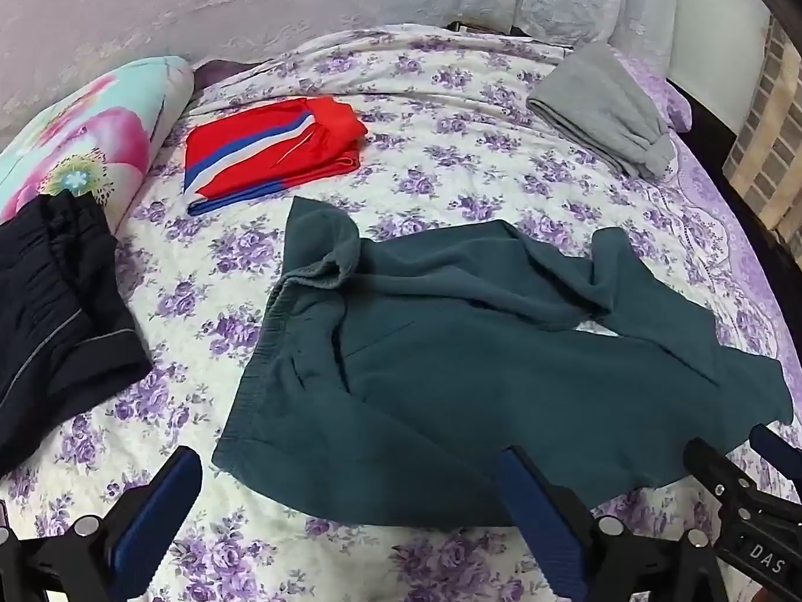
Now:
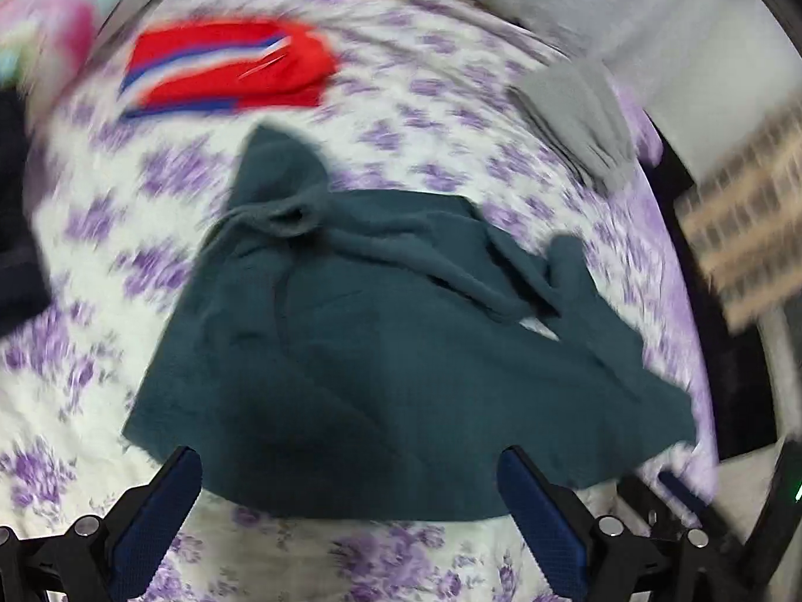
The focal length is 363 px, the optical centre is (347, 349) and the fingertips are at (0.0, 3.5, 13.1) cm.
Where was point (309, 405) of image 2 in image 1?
[369, 428]
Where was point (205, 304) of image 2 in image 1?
[275, 353]
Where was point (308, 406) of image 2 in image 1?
[367, 428]
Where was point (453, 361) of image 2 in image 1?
[503, 373]
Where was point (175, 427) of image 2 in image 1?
[254, 453]
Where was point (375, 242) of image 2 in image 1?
[415, 280]
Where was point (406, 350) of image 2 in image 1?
[455, 370]
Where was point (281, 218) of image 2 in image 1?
[325, 274]
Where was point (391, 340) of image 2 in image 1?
[440, 364]
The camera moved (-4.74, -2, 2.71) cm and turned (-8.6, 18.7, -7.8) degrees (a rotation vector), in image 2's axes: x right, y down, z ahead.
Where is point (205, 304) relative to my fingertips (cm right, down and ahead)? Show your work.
Same point in image 1: (275, 353)
Lens distortion: too large to triangulate
Depth: about 20.4 cm
Right of the camera: about -8.5 cm
Down from the camera: about -2.7 cm
From the fingertips = (right, down, depth) - fingertips = (-8.5, -2.7, 20.4) - (0.0, 3.5, 13.1) = (-8.5, -6.2, 7.3) cm
Between the fingers? no
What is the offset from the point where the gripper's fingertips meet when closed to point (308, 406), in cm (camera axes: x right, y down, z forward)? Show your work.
Same point in image 1: (367, 428)
Lens distortion: small
Without the rotation = (367, 428) rotated by (8.6, -18.7, 7.8) degrees = (239, 368)
Disparity in x = 239 - 308 = -69 px
Pixels from centre = 239 - 347 = -108 px
Depth = (focal length * move right - pixels from centre * move ahead) / disparity = (363 * (-4.74) - (-108) * 2.71) / (-69) = (-1720.62 - (-292.68)) / (-69) = -1427.94 / (-69) = 20.7 cm
Right of the camera = (x - centre x) * depth / focal length = (308 - 347) * 20.7 / 363 = -2.2 cm
Down from the camera = (y - centre y) * depth / focal length = (406 - 349) * 20.7 / 363 = 3.3 cm
From the fingertips = (right, down, depth) - fingertips = (-2.2, 3.3, 20.7) - (0.0, 3.5, 13.1) = (-2.2, -0.2, 7.6) cm
Between the fingers? no
